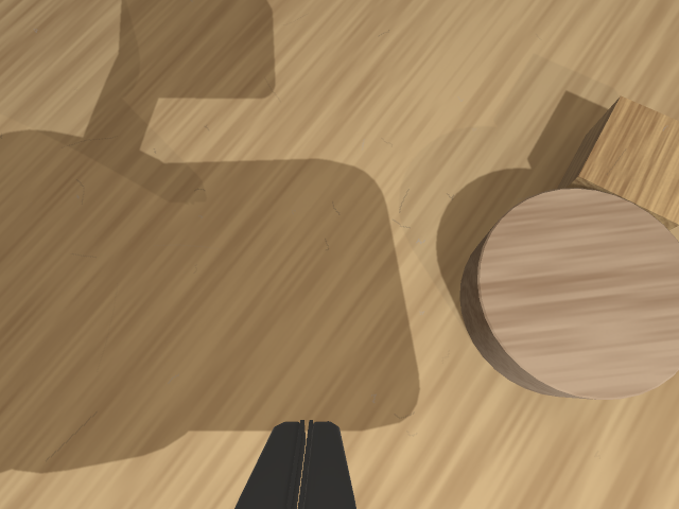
**Question:** I need to know which of the point at (62, 410) and the cylinder at (576, 296) is farther from the camera.
**Answer:** The point at (62, 410)

**Question:** What is the distance between the block at (631, 159) and the point at (302, 40), measured point to point?
**Answer:** 12.5 centimetres

**Question:** The block at (631, 159) is how far from the camera?
**Answer:** 12.8 centimetres

**Question:** distance camera the point at (446, 340)
**Answer:** 13.7 centimetres

**Question:** camera to the point at (302, 40) distance pls
**Answer:** 17.4 centimetres

**Question:** Would the point at (189, 176) be farther from the viewpoint than the point at (669, 238)?
**Answer:** Yes

**Question:** In this picture, how far from the camera is the point at (188, 468)?
**Answer:** 13.1 centimetres

